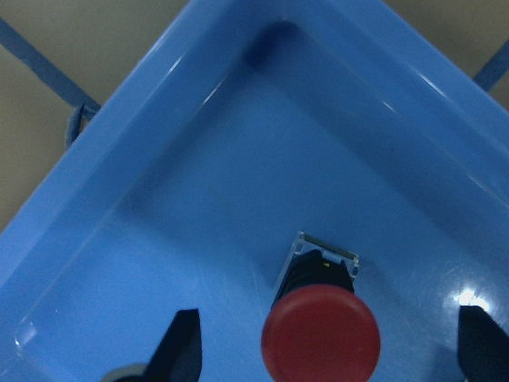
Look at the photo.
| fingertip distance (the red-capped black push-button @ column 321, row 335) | 0.022 m |
